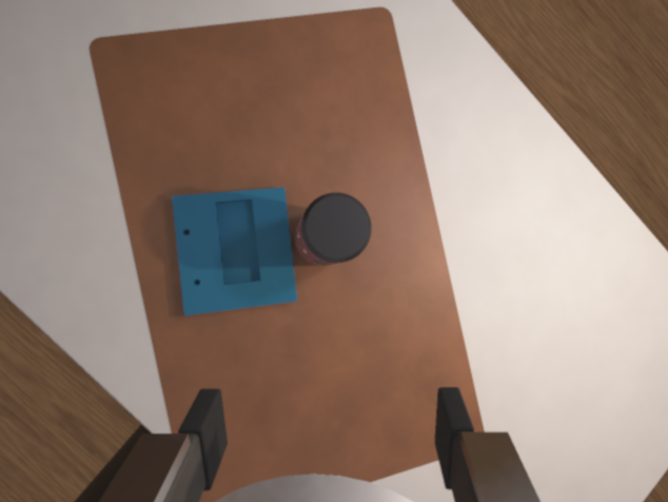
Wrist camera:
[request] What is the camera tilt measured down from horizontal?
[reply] 81°
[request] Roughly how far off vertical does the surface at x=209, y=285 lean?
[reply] 90°
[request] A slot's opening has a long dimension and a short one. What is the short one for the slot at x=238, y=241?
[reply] 4 cm
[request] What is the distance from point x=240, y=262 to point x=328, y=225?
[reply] 15 cm
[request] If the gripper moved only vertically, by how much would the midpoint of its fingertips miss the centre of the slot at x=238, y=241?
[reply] 11 cm
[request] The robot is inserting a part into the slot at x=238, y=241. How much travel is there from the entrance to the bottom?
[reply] 1 cm
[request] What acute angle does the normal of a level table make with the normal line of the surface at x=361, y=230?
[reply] 1°
